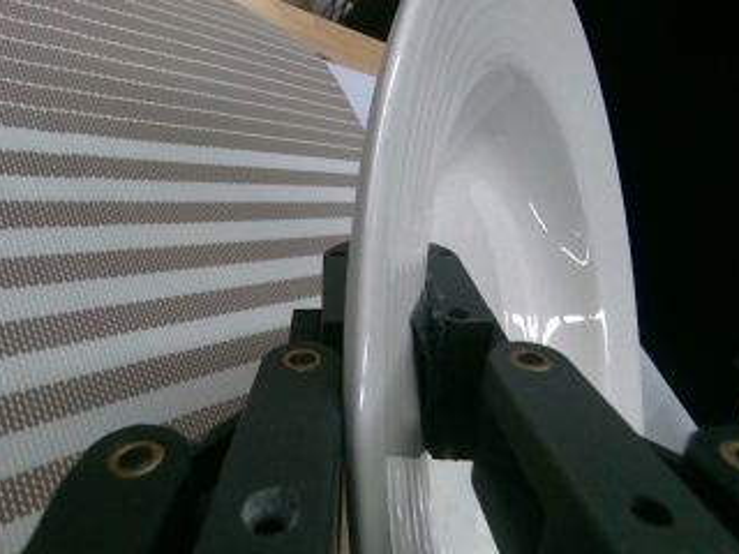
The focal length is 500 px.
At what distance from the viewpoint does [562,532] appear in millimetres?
53

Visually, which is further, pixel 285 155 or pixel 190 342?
pixel 285 155

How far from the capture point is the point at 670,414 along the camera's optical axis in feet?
1.621

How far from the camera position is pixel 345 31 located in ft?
1.674

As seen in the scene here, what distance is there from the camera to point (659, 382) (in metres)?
0.521

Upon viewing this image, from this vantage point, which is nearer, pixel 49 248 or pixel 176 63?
pixel 49 248

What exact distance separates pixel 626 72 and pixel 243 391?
1.170 metres

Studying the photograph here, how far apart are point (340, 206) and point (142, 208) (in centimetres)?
12.8

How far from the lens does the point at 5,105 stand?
18.5 centimetres

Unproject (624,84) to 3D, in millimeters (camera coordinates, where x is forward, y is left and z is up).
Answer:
(1092, -536, 407)

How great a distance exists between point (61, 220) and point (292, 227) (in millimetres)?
113

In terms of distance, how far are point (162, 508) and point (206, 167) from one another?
0.217 metres

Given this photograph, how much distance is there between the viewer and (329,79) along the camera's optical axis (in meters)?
0.385

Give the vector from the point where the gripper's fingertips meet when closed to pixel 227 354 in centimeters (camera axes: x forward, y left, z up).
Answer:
(8.4, 5.9, -2.9)

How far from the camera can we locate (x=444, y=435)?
8.4cm

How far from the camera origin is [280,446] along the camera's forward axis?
0.189 ft

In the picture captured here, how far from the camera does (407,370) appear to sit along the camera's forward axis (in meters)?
0.082

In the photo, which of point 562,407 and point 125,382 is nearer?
point 562,407

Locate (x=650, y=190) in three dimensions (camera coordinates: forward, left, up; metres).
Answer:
(1.101, -0.592, 0.184)

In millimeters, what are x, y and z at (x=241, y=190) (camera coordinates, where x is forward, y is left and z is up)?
(251, 65, 44)

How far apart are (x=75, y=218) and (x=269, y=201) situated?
10.1 centimetres

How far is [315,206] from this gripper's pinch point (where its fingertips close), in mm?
183

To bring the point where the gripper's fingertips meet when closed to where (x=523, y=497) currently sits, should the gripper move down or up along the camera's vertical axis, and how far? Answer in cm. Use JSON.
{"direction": "down", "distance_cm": 2.6}

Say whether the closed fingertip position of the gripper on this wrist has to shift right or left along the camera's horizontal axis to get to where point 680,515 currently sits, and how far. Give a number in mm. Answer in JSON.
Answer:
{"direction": "right", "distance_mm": 27}

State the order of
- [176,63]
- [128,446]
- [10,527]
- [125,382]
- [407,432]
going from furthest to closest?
[176,63] > [125,382] > [10,527] > [407,432] > [128,446]

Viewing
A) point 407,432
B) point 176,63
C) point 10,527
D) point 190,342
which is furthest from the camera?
point 176,63

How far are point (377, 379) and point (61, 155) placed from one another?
0.594 ft
